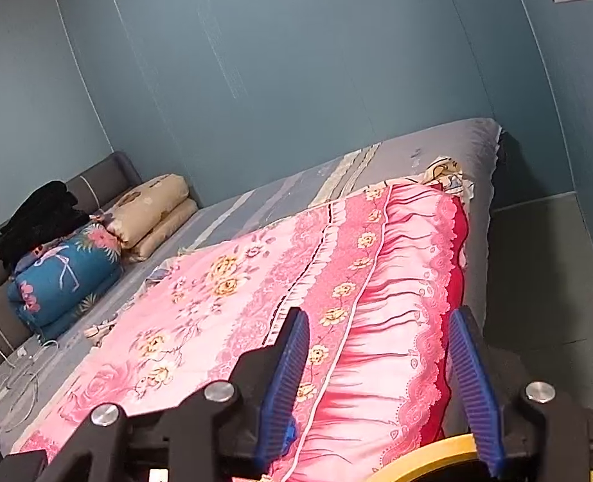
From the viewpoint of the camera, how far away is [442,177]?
1008 millimetres

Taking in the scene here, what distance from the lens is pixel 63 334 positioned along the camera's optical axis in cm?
160.9

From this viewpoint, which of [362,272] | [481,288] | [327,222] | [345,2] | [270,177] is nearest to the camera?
[481,288]

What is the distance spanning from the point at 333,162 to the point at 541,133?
0.953m

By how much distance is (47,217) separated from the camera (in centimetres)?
172.1

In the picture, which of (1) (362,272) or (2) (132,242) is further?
(2) (132,242)

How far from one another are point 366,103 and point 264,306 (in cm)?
118.7

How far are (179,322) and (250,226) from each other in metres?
0.618

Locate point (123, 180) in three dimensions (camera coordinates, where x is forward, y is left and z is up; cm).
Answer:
(262.7, 126.3, 40.1)

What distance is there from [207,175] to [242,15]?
3.272 feet

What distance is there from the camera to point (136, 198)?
2159mm

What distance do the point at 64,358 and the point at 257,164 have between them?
4.631ft

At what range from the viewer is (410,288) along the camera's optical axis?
0.661 m

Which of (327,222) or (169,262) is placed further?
(169,262)

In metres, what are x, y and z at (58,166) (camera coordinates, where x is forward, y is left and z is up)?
(2.340, 1.674, 0.466)

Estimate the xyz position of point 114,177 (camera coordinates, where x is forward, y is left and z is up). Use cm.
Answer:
(258.5, 132.1, 42.2)

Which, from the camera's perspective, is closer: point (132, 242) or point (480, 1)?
point (480, 1)

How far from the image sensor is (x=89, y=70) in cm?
243.1

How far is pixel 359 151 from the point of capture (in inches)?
69.92

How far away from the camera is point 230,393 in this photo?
8.4cm

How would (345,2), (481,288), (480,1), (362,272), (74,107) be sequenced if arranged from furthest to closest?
(74,107), (345,2), (480,1), (362,272), (481,288)

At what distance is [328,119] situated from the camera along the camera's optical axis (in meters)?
1.822

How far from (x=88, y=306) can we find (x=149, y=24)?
1591 millimetres
